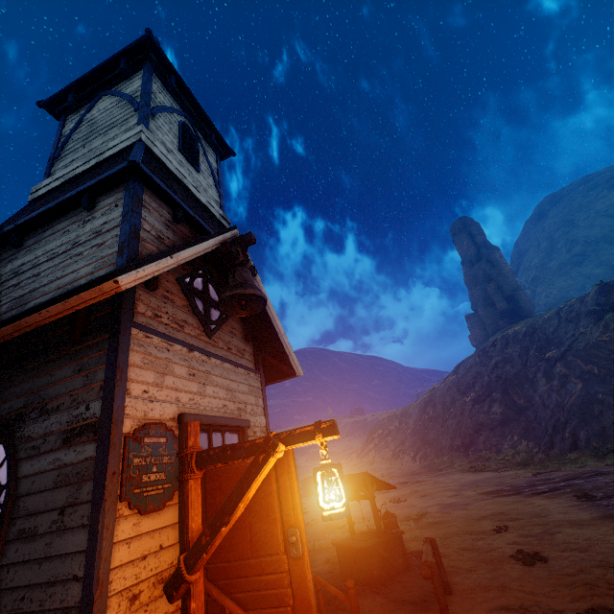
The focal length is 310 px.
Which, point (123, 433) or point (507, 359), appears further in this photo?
point (507, 359)

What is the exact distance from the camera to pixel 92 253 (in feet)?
16.9

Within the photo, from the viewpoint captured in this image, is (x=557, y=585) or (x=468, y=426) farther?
(x=468, y=426)

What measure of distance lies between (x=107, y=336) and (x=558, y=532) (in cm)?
1160

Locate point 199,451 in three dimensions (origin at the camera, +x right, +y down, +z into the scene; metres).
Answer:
(-1.07, 1.43, 3.04)

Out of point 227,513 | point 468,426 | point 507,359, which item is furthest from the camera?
point 507,359

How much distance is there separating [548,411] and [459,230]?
153 ft

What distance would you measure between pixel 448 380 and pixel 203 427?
4913cm

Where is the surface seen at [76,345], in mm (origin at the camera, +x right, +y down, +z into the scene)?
(-3232, 544, 4301)

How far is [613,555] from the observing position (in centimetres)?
629

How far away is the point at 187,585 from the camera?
254 cm

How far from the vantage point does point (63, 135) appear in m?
8.57

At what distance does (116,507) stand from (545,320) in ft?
147

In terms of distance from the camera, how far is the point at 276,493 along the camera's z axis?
390cm

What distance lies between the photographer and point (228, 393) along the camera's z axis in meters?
6.03

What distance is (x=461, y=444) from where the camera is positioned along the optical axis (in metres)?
33.5

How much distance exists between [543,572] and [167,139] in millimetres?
13006

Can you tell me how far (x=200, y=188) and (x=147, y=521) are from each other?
772cm

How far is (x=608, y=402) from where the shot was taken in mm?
20859

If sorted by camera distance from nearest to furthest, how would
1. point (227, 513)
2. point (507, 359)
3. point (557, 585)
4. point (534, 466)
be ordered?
point (227, 513) < point (557, 585) < point (534, 466) < point (507, 359)

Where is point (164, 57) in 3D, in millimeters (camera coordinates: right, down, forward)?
(-3974, -6970, 8562)

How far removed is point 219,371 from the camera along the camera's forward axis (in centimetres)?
596
